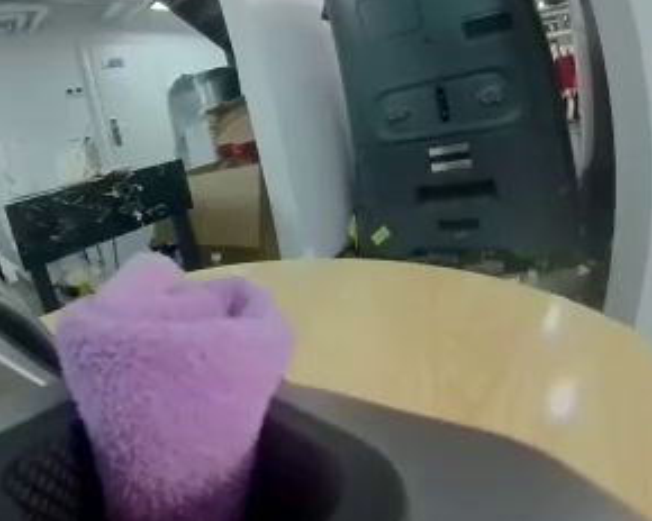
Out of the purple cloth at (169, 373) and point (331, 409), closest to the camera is the purple cloth at (169, 373).
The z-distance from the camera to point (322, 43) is 44 inches.
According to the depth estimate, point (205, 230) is 43 inches from the camera.
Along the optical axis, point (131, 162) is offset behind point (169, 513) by 121 inches.
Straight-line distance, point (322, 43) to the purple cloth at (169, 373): 52 inches.
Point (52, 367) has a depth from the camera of 6 inches.
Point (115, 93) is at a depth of 112 inches.
